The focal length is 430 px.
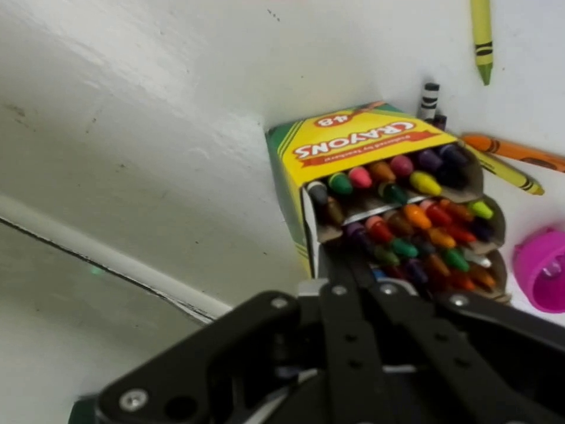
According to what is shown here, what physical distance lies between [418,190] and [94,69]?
0.181m

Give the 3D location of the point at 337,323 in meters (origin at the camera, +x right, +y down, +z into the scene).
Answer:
(0.013, 0.027, 0.105)

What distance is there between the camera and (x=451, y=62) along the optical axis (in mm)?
252

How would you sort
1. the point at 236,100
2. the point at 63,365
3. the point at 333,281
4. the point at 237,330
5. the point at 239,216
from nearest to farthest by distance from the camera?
1. the point at 237,330
2. the point at 333,281
3. the point at 236,100
4. the point at 239,216
5. the point at 63,365

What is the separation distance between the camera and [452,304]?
121 mm

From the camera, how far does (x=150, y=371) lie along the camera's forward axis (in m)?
0.091

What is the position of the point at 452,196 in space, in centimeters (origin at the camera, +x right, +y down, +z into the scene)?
(6.3, -0.6, 16.4)

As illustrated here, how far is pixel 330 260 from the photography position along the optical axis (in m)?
0.152

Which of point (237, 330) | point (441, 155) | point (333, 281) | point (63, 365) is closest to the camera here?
point (237, 330)

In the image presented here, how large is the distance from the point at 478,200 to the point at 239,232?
0.528 feet

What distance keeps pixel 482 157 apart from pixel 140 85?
0.209m

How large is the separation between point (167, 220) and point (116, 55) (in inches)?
4.08

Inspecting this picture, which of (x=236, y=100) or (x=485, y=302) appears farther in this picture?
(x=236, y=100)

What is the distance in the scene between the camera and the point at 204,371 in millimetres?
91

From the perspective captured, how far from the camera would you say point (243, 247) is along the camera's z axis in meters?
0.295

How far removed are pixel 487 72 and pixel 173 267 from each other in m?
0.229

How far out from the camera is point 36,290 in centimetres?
29.1

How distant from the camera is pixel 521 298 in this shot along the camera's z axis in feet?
1.121

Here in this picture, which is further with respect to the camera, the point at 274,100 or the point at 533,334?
the point at 274,100

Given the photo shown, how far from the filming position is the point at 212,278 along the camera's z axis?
0.304 metres

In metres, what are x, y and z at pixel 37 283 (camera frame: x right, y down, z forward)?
(-0.168, 0.049, 0.289)

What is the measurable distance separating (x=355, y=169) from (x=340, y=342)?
0.290ft

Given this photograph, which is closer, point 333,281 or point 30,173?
point 333,281
